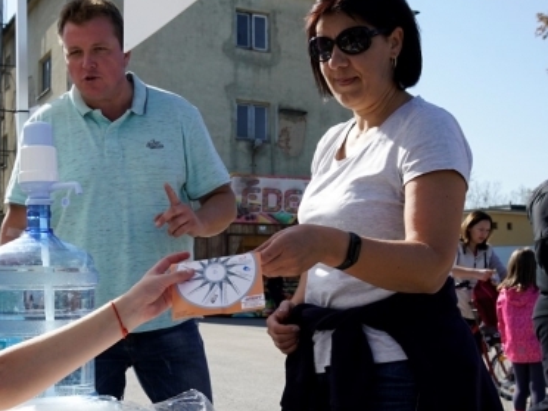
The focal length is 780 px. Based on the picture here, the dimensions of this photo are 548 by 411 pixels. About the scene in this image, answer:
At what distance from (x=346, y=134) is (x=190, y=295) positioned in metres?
0.72

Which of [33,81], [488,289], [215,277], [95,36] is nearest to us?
[215,277]

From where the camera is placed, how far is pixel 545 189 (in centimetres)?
438

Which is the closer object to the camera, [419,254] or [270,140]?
[419,254]

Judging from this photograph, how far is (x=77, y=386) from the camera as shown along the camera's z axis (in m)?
2.52

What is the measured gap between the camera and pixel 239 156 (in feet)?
78.5

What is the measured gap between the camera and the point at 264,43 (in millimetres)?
24543

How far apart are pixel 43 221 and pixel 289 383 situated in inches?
36.4

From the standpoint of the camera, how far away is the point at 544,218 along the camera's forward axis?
4.35 meters

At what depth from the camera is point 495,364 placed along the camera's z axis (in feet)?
27.3

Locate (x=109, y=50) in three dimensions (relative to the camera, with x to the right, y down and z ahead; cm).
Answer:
(-56, -53, 264)

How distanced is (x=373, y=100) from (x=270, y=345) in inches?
438

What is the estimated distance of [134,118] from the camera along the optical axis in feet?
8.94

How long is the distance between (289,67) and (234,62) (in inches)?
75.9

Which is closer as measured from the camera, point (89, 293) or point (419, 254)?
point (419, 254)

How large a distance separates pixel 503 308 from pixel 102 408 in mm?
5257

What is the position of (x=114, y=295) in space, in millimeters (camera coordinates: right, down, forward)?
(-543, 305, 2593)

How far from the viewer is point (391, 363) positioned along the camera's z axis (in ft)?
5.76

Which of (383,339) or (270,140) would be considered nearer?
(383,339)

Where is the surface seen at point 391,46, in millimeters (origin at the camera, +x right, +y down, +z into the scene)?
(283, -388, 1947)

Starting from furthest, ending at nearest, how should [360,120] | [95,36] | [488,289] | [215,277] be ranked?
[488,289]
[95,36]
[360,120]
[215,277]

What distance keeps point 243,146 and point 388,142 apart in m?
22.2

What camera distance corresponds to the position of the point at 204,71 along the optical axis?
2322cm
